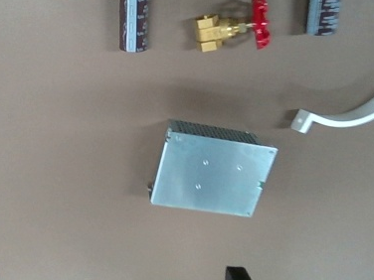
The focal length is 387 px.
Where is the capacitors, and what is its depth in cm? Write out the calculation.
Location: (134, 19)
Edge pixels: (120, 19), (147, 19)
Size in the image = 147 - 120 = 27 px
True size ≈ 2.8 cm
Distance = focal length × true size / size in the image = 387 × 2.8 / 27 = 40.1 cm
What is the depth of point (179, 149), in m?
0.434
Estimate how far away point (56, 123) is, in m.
0.453
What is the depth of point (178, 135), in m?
0.429
